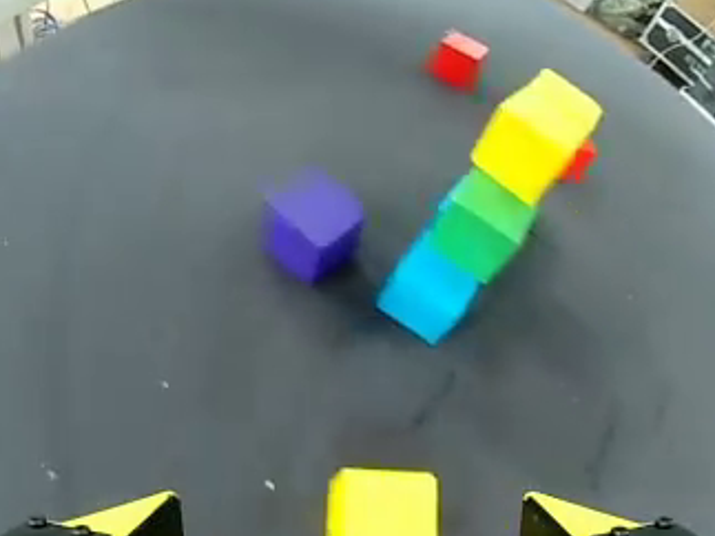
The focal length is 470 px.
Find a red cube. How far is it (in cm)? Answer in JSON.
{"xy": [461, 54], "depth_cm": 28.2}
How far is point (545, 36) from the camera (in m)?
0.411
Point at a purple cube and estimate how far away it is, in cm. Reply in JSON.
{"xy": [313, 224], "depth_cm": 17.7}
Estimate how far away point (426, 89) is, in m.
0.293
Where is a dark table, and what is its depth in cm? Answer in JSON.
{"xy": [23, 308], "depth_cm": 16.1}
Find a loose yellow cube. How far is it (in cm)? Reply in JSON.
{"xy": [379, 514], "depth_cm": 13.6}
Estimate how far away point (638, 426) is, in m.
0.214
